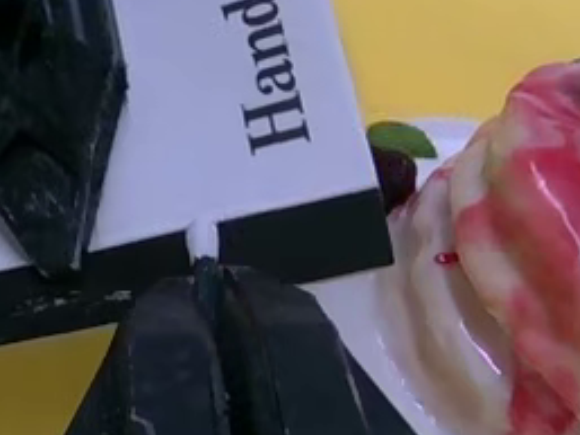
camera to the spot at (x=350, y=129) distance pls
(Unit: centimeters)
approximately 12.1 cm

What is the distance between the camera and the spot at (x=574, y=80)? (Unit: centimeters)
approximately 18.8 cm

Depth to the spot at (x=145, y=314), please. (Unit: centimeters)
approximately 8.0 cm

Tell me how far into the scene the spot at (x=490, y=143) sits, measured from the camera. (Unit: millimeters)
approximately 188 mm

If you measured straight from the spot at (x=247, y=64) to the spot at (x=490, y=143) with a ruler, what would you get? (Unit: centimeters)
approximately 7.9 cm

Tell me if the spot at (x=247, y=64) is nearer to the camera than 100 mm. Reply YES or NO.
NO

